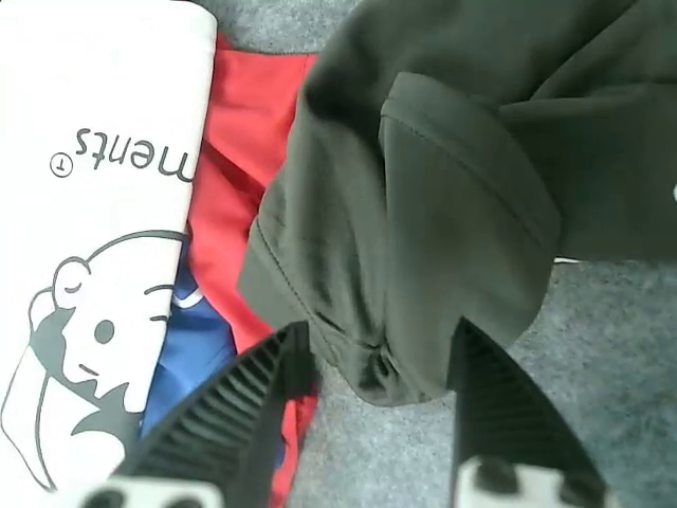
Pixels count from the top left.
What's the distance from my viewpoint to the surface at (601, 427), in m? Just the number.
0.204
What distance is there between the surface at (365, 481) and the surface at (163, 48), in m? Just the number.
0.225
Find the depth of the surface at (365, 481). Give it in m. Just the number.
0.236
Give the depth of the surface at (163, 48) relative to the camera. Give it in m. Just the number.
0.216
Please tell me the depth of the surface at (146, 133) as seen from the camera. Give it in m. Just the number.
0.215
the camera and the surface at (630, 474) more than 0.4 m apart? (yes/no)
No.
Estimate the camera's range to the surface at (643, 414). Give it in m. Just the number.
0.200
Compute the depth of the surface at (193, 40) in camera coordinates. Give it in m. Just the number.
0.216
